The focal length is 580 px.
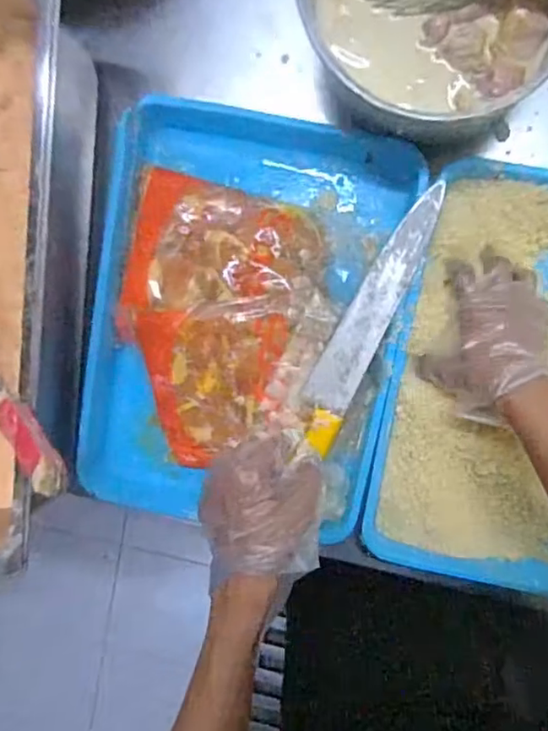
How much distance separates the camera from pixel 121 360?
0.65m

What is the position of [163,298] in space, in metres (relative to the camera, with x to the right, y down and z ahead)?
(-0.106, -0.061, 0.602)

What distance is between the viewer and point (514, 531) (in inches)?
23.02

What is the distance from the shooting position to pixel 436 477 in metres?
0.59

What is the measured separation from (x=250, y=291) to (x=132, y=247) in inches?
5.09

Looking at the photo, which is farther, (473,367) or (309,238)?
(309,238)

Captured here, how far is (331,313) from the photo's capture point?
594 millimetres

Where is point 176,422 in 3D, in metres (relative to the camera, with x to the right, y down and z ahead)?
(-0.100, 0.066, 0.629)

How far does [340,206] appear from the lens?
608 mm

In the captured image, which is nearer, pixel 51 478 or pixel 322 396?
pixel 51 478

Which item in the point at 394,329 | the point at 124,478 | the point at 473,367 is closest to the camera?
the point at 473,367

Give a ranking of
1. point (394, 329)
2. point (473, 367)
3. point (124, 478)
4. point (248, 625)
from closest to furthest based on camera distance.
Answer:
point (248, 625) → point (473, 367) → point (394, 329) → point (124, 478)

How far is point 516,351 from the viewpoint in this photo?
18.87 inches

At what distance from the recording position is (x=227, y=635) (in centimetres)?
42.7

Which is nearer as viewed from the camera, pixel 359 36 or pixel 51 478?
pixel 51 478

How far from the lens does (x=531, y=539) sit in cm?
58.5

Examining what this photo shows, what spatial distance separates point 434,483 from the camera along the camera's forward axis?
587mm

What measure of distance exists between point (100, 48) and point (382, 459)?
499mm

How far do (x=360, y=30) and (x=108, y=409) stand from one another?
0.45 meters

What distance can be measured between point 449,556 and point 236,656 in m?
0.28

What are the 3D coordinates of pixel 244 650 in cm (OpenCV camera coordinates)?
(-2.1, 21.8, 42.7)

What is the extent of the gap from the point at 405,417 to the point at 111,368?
1.031ft

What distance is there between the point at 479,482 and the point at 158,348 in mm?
357
